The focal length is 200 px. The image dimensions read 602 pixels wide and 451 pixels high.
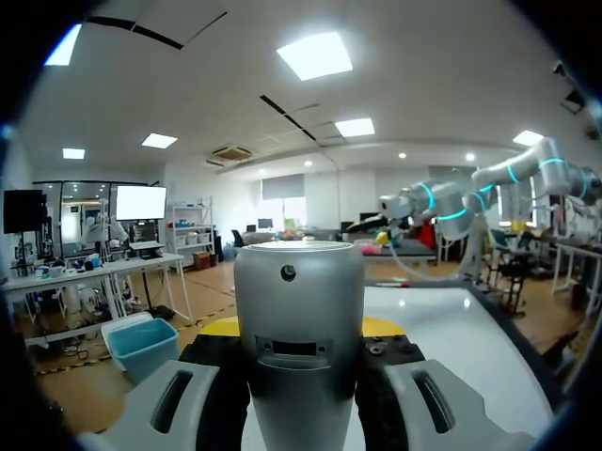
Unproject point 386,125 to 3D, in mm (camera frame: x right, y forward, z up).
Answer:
(1383, 2873, 1843)

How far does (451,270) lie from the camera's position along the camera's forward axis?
122.16 inches

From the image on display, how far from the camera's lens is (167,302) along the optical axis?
2180 mm

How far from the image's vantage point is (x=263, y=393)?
65mm

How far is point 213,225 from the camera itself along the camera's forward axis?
4935mm

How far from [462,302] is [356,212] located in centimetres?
447.1

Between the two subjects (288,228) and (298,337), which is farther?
(288,228)

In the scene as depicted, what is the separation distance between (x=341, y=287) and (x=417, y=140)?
4.269 metres

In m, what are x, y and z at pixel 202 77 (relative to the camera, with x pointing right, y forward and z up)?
(-1.118, 1.450, 1.686)

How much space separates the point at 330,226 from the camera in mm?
5042

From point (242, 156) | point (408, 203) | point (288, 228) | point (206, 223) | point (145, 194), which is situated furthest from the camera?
point (206, 223)

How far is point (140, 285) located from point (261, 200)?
13.362 ft

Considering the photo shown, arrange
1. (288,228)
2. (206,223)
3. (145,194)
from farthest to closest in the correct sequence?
(206,223) > (288,228) > (145,194)

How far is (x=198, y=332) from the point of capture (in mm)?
1566

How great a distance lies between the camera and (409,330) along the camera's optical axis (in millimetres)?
405

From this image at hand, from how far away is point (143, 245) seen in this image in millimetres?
1522

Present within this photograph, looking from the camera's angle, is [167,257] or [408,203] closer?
[408,203]

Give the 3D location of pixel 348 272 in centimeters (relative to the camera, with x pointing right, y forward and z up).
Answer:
(1.5, 7.0, -1.4)

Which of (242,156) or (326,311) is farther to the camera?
(242,156)

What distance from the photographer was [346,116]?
8.736 ft

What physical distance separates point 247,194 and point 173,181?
2.404 meters

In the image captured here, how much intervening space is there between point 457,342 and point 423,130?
3725 mm

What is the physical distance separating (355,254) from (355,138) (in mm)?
4069
